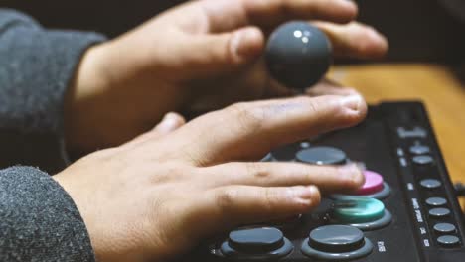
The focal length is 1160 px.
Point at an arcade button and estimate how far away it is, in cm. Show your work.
Location: (256, 244)
Endpoints: (221, 246), (291, 243)
Apparent size = √((291 - 221)² + (246 - 243)²) = 70 px
Physical size ≈ 3.0 cm
Depth = focal length × physical size / apparent size = 1160 × 3.0 / 70 = 49.7 cm
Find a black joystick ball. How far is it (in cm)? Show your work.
Location: (298, 55)
Endpoints: (296, 21), (300, 88)
Apparent size = √((300 - 296)² + (88 - 21)²) = 67 px
Physical size ≈ 3.7 cm
Depth = focal length × physical size / apparent size = 1160 × 3.7 / 67 = 64.1 cm
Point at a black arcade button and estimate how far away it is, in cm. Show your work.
Location: (336, 238)
Endpoints: (309, 238), (363, 238)
Apparent size = 363 - 309 = 54 px
Physical size ≈ 2.3 cm
Depth = focal length × physical size / apparent size = 1160 × 2.3 / 54 = 49.4 cm
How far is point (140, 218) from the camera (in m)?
0.521
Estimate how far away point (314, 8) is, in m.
0.714
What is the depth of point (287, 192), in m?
0.508
